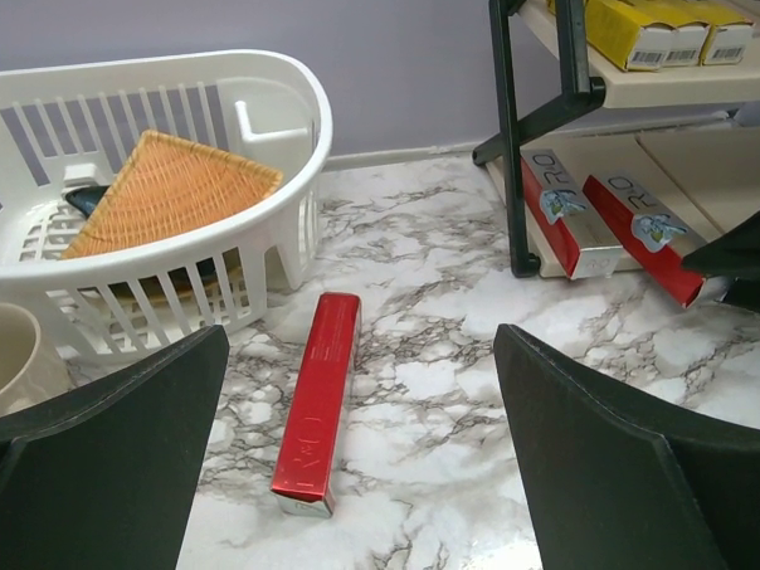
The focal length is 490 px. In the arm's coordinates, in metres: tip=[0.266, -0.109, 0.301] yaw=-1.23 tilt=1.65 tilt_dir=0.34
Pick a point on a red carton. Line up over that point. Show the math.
Red carton: at (302, 476)
Spot straight below the gripper: below the picture
Error right in the picture ≈ -0.044 m
Error up in the picture ≈ 0.054 m
Picture right, in the arm's axes = (cos(yaw), sin(yaw)) = (cos(-1.23), sin(-1.23)) = (0.334, -0.942)
Picture up, in the arm's axes = (-sin(yaw), cos(yaw)) = (0.942, 0.334)
Move = error right × picture right + error up × picture up = -0.044 × (0.334, -0.942) + 0.054 × (0.942, 0.334) = (0.036, 0.059) m
New position = tip + move = (0.266, -0.109) + (0.036, 0.059) = (0.302, -0.050) m
Length of the move = √(0.036² + 0.059²) = 0.069 m
Lined up already (within 0.02 m)? 0.069 ≥ 0.02, so no
